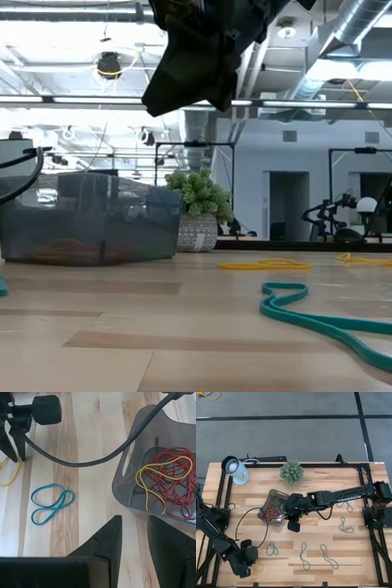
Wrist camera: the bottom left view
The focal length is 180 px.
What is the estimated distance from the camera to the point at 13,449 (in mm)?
339

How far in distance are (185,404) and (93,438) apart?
0.175 metres

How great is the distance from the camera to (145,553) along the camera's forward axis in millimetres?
235

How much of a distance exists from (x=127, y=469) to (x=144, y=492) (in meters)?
0.061

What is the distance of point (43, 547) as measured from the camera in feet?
0.911

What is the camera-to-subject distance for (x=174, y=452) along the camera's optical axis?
0.270 meters

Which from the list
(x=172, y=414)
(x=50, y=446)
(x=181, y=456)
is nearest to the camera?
(x=181, y=456)

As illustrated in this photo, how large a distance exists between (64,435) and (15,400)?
0.169 m

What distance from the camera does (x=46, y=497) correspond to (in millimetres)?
307

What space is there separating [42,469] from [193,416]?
0.921ft

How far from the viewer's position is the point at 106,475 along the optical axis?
29.2cm

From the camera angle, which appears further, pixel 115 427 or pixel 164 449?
pixel 115 427

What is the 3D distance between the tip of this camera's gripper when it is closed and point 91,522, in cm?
17.0

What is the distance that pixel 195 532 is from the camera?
22.3 cm

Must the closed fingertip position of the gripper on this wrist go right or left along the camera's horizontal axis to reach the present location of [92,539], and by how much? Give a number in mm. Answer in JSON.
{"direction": "left", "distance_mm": 25}

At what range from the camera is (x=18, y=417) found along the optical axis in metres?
0.285

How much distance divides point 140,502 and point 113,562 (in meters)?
0.200

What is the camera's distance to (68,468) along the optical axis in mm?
317

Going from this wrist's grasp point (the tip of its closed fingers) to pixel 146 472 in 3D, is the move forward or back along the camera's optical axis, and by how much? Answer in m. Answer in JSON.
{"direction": "forward", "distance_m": 0.164}

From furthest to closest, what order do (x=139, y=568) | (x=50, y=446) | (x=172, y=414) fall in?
(x=50, y=446) > (x=172, y=414) > (x=139, y=568)

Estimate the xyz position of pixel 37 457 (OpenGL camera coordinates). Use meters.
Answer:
(-0.110, 0.060, -0.343)

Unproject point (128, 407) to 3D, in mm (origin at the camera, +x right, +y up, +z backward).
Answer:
(57, 154, -330)

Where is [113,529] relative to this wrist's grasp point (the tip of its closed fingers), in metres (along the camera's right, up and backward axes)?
(-0.016, 0.001, 0.024)

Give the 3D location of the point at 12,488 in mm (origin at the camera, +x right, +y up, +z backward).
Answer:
(-150, 3, -333)

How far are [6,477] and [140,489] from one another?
246 millimetres

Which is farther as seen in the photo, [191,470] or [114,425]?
[114,425]

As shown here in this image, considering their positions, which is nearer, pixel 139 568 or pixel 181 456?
pixel 139 568
